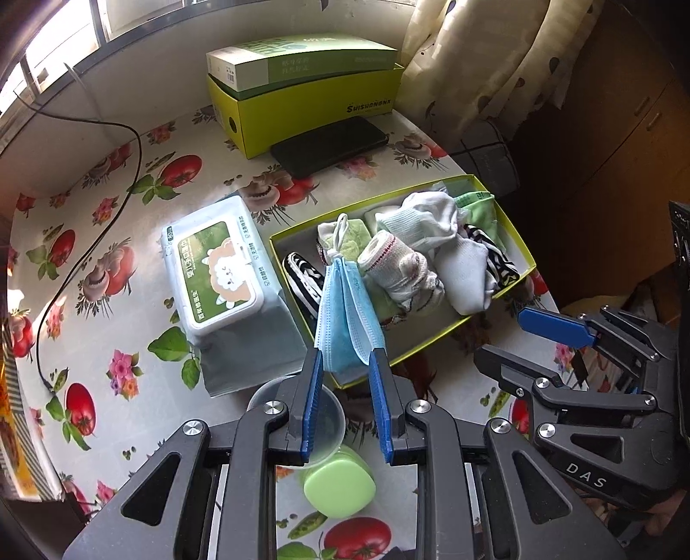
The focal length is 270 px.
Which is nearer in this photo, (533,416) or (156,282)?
(533,416)

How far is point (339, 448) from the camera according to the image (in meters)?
0.17

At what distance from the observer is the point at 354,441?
0.718 feet

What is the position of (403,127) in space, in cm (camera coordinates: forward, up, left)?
(38.4, 27.6, -10.3)

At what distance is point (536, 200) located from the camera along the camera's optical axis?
2.427 feet

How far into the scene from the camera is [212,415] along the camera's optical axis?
210mm

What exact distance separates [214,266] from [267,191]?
15.2 cm

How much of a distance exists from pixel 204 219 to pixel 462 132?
494 mm

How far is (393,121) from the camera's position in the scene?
1.274 feet

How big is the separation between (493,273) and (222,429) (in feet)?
0.96

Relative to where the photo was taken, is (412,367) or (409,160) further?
(409,160)

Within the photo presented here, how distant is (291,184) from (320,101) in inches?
5.24

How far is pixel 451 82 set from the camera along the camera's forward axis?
0.35m

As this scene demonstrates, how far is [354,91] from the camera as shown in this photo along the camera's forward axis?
0.31 metres

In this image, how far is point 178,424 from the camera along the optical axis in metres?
0.20

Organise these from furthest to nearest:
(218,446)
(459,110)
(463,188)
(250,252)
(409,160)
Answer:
(459,110) > (409,160) > (463,188) > (250,252) > (218,446)

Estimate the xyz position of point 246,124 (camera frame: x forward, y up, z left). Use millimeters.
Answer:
(266, 203, 119)

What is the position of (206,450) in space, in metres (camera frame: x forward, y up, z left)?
(0.063, -0.050, 0.042)

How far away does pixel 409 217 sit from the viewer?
0.753ft

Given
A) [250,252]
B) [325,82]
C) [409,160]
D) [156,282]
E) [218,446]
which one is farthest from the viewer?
[409,160]

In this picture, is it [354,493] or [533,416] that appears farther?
[354,493]

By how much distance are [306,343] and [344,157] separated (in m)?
0.25

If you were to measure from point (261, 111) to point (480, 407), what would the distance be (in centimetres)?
42.8
